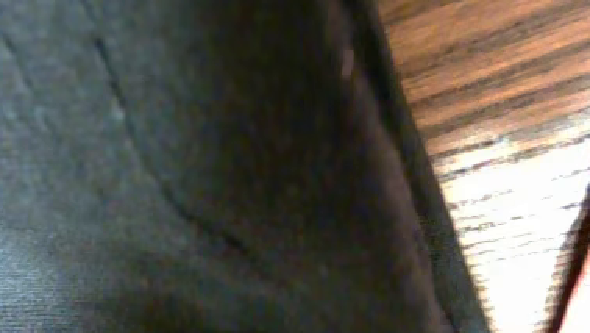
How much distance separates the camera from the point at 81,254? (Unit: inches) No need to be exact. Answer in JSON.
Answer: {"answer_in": 3}
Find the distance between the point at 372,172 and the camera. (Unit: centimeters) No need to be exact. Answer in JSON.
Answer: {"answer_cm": 7}
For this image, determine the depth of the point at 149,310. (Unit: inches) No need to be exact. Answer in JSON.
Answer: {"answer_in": 3}
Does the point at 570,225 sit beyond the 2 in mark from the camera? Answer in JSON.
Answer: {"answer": true}
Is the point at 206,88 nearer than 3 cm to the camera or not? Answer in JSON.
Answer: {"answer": false}
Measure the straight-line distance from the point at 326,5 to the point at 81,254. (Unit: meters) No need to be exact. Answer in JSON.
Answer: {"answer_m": 0.06}
